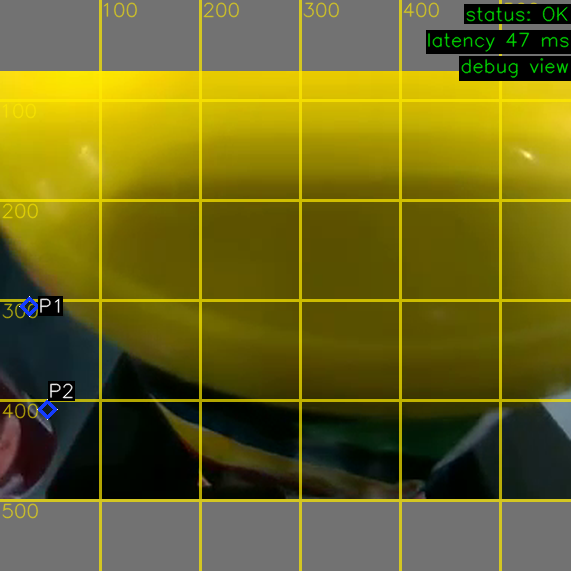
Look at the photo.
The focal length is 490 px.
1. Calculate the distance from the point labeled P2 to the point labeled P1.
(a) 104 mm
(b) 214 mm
(a) 104 mm
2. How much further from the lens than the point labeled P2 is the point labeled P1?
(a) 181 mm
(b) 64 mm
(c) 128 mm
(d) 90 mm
(b) 64 mm
